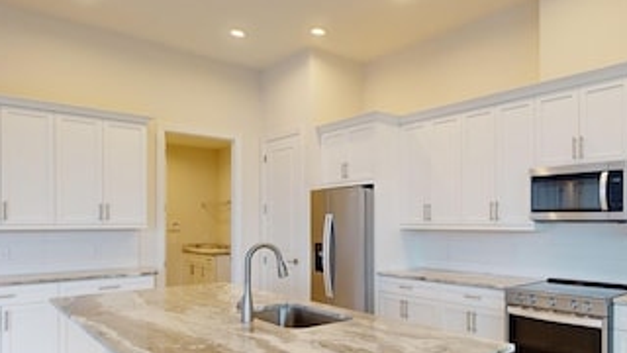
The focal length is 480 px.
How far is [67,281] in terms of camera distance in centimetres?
442

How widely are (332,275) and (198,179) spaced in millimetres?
4342

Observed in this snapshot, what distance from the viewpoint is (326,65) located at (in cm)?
543

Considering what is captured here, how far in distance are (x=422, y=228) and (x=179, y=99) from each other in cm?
304

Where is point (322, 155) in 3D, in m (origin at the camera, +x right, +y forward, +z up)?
(0.15, 5.18, 0.20)

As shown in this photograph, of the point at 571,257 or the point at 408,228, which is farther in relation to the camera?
the point at 408,228

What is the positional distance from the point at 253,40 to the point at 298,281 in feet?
8.39

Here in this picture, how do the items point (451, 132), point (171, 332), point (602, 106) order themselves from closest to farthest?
point (171, 332)
point (602, 106)
point (451, 132)

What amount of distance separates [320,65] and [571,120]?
2946mm

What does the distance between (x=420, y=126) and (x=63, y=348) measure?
141 inches

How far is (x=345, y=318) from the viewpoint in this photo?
2188mm

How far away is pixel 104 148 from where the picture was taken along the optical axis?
4.90 metres

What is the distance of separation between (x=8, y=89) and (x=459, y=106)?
12.9 feet

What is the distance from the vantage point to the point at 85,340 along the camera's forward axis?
4.46 meters

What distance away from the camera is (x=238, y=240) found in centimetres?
584

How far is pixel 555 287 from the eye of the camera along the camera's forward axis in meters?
2.93

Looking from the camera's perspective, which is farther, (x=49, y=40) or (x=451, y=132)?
(x=49, y=40)

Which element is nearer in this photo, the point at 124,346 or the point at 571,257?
the point at 124,346

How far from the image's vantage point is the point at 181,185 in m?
8.28

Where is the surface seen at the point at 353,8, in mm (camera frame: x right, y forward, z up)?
(408, 4340, 1454)

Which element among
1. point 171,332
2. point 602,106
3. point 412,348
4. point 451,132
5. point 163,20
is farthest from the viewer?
point 163,20

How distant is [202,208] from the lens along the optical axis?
8.43 m

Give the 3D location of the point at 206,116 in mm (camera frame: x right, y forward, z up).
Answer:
(-1102, 5816, 640)
